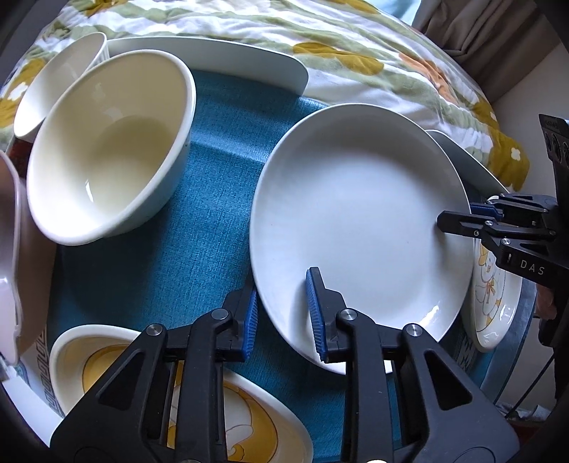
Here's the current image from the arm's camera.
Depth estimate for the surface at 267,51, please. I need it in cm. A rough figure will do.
12 centimetres

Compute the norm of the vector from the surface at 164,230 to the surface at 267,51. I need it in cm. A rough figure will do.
14 centimetres

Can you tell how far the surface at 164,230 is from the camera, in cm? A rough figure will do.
12 centimetres

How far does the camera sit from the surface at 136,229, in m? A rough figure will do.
0.12 metres

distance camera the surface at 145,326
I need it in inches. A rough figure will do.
4 inches

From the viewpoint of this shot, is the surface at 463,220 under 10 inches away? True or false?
true

